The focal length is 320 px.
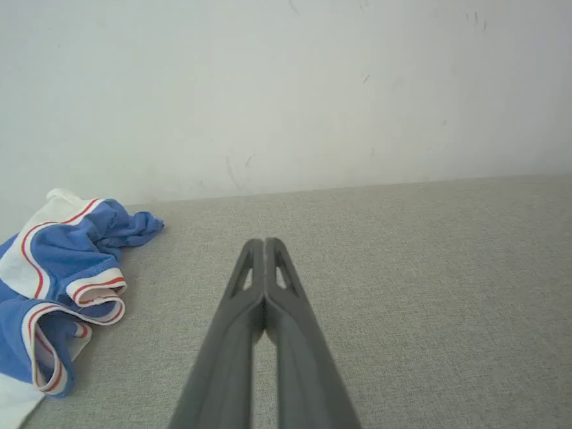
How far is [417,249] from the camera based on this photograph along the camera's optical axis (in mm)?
337

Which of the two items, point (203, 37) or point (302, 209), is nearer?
point (302, 209)

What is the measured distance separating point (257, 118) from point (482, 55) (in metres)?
0.38

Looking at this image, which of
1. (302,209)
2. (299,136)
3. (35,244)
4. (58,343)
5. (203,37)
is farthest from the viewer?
(299,136)

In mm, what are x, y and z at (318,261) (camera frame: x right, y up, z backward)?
(32, -47, -326)

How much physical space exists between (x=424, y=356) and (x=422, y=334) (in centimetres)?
1.9

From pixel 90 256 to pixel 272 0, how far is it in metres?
0.41

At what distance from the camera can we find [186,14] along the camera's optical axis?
1.448 feet

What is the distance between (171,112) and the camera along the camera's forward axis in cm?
52.3

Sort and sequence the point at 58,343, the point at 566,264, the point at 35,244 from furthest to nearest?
the point at 566,264, the point at 35,244, the point at 58,343

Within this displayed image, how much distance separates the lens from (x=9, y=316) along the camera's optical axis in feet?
0.77

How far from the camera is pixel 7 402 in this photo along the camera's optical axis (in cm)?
22.6

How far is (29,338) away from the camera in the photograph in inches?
8.38

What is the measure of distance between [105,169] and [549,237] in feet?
2.17

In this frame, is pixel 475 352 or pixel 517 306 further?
pixel 517 306

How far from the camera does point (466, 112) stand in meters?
0.57

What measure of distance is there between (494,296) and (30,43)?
0.66 metres

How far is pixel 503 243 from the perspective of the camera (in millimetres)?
341

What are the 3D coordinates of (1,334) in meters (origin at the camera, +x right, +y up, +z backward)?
(-0.223, -0.095, -0.240)

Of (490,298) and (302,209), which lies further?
(302,209)

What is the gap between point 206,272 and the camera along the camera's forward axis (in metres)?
0.32

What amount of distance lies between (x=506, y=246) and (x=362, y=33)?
358 millimetres

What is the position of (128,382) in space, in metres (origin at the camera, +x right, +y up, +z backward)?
(-0.116, -0.123, -0.234)
